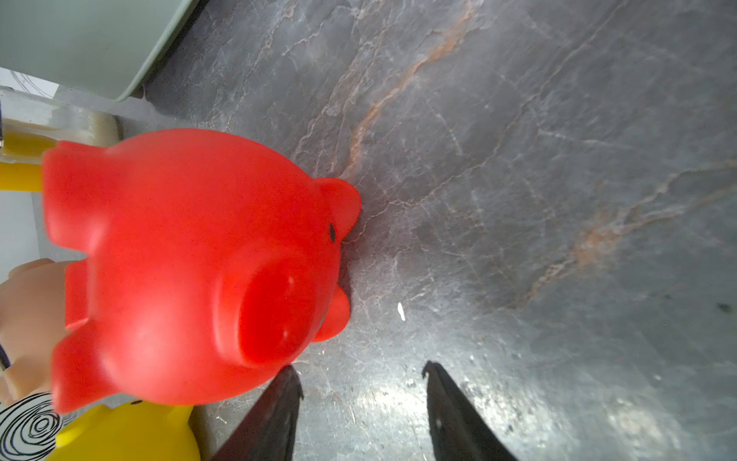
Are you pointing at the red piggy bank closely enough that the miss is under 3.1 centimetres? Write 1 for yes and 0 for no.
0

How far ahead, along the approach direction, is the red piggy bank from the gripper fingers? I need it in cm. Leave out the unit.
0.5

